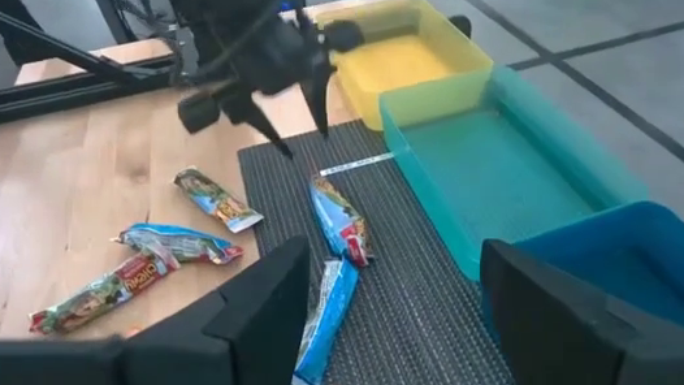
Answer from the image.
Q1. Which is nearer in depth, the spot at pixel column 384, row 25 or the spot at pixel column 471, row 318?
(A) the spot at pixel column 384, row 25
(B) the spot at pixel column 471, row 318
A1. B

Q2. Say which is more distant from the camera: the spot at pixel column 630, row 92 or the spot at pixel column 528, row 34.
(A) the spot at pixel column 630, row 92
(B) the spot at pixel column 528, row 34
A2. B

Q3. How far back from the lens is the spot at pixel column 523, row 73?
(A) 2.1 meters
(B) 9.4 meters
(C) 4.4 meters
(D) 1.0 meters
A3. A

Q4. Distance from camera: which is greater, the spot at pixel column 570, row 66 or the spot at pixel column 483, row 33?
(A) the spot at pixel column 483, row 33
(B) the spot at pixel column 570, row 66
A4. A

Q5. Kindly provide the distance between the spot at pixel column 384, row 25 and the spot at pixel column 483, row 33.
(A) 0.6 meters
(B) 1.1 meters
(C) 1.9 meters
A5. C

